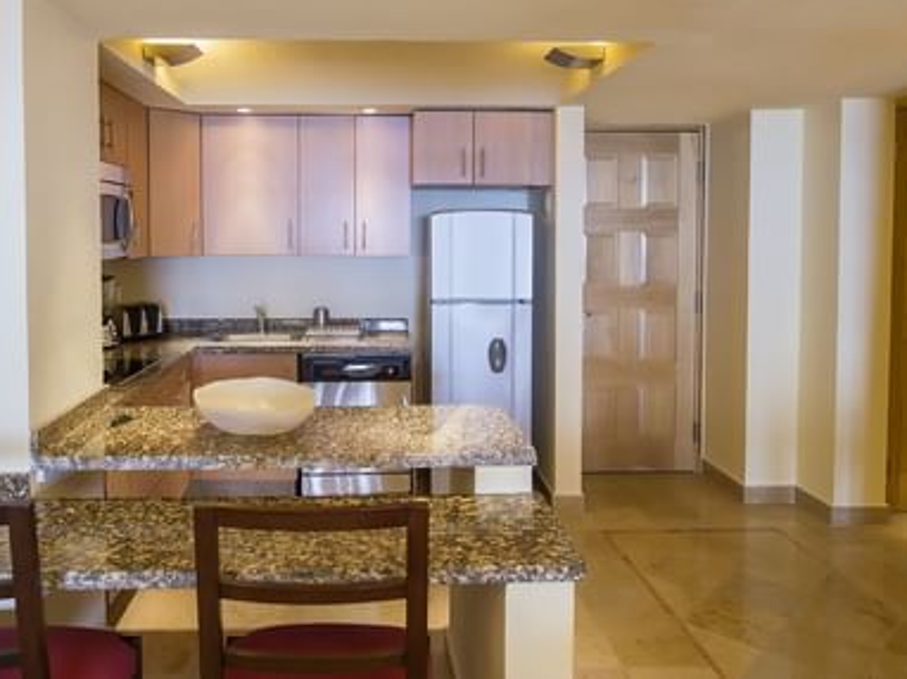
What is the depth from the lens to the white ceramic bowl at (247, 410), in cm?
220.5
